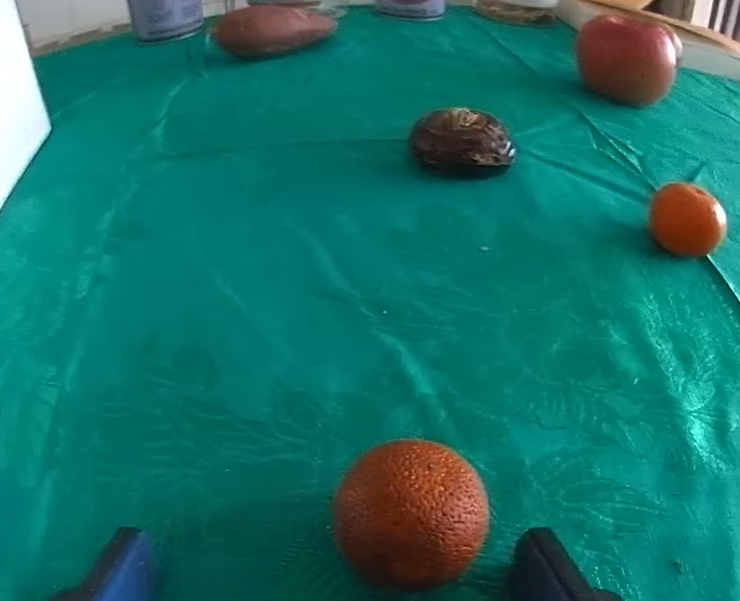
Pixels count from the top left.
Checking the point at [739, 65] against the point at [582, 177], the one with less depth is the point at [582, 177].
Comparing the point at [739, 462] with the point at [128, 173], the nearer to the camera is the point at [739, 462].
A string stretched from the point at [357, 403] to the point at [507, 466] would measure four centimetres.
